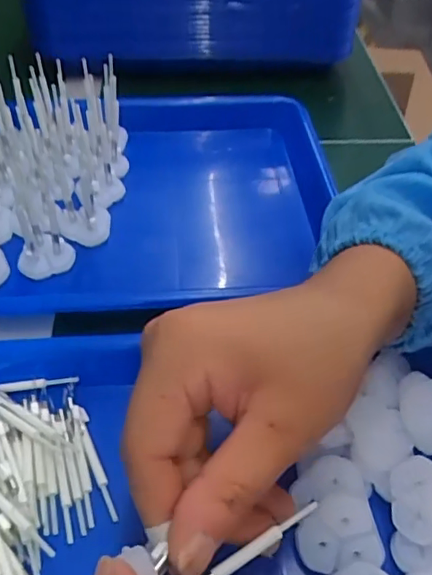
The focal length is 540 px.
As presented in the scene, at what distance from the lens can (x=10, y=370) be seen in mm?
307

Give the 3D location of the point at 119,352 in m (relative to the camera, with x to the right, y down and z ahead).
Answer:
(-0.055, 0.037, 0.306)

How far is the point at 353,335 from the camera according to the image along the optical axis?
0.761 feet

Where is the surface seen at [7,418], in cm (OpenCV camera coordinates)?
(-11.0, 6.9, 28.3)

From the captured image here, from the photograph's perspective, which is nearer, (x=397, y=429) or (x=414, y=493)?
(x=414, y=493)

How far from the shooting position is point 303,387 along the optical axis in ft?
0.69

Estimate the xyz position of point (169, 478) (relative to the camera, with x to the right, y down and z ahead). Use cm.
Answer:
(-1.7, 6.8, 19.2)

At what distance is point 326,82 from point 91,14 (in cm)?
26.4

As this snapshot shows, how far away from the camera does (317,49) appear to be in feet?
1.87

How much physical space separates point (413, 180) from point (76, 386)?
215 mm

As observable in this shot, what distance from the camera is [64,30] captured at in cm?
53.2

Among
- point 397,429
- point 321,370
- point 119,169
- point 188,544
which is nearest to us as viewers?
point 188,544

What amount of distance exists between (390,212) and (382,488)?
5.37 inches

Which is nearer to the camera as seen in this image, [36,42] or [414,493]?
[414,493]

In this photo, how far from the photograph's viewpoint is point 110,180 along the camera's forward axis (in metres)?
0.42

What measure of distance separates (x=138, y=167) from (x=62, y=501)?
30.5 cm

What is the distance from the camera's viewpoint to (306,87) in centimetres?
61.7

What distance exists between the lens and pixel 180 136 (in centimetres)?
50.2

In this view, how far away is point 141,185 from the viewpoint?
0.46m

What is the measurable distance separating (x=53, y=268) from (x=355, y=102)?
16.59 inches

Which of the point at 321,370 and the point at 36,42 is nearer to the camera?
the point at 321,370

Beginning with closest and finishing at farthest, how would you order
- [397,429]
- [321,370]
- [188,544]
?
[188,544] → [321,370] → [397,429]

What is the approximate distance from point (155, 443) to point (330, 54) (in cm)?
51.5
